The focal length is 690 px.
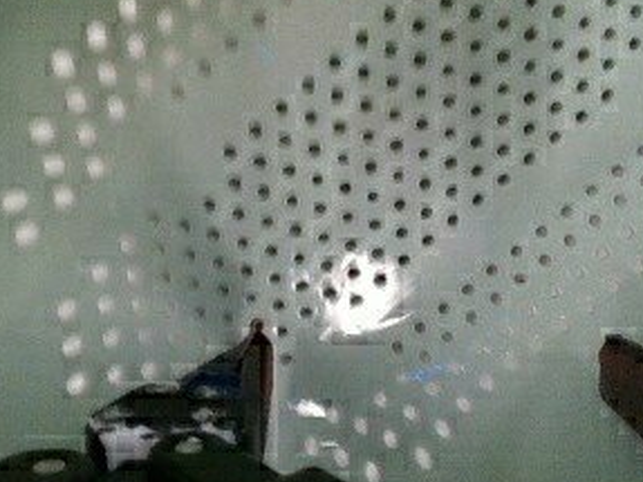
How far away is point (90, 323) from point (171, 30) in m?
0.082

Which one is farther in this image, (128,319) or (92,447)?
(128,319)

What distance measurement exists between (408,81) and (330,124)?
0.024 meters

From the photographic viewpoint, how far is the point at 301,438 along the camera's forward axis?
0.632 ft

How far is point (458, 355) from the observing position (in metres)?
0.194

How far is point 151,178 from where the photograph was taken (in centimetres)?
18.7

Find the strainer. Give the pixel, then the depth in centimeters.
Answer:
(373, 171), 19.1 centimeters

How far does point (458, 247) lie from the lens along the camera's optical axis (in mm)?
193

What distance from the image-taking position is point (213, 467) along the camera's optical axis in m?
0.098

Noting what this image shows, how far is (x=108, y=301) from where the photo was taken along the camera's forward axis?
18.9cm

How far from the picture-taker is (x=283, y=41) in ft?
0.603

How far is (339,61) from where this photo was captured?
18.8 centimetres

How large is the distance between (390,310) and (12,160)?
0.111 m

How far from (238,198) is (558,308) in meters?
0.094

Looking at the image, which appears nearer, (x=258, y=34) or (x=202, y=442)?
(x=202, y=442)

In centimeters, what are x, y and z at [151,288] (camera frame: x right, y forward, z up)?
(-4.7, 19.0, -1.3)

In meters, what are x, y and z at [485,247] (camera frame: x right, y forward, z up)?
(0.045, 0.193, -0.002)
